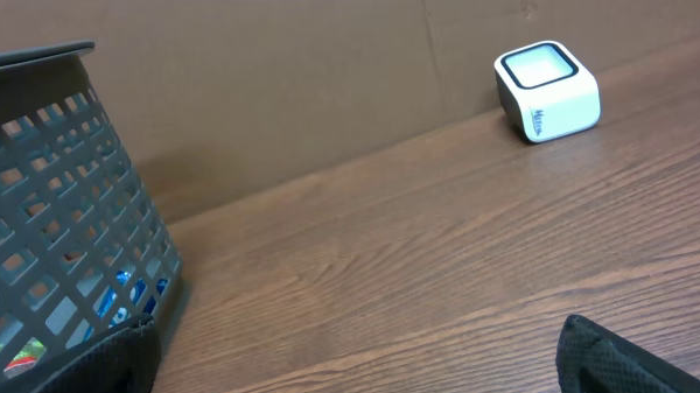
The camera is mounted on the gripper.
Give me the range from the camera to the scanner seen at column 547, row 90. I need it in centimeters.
About 45 centimeters.

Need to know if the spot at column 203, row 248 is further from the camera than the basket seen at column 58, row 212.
Yes.

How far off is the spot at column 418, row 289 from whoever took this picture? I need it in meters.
About 0.34 meters.

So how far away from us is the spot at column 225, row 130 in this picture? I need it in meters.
About 0.62 meters.

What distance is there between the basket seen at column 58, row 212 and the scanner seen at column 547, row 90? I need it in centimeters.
About 50 centimeters.

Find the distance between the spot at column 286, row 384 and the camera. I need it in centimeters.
About 30 centimeters.

